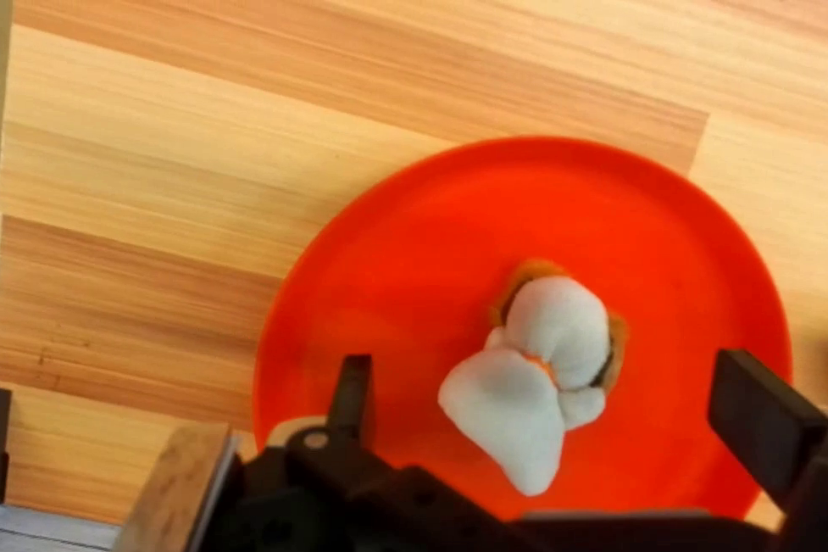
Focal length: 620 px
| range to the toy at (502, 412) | 18.9 cm |
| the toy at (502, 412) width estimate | 5.9 cm |
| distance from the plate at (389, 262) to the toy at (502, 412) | 6.6 cm |
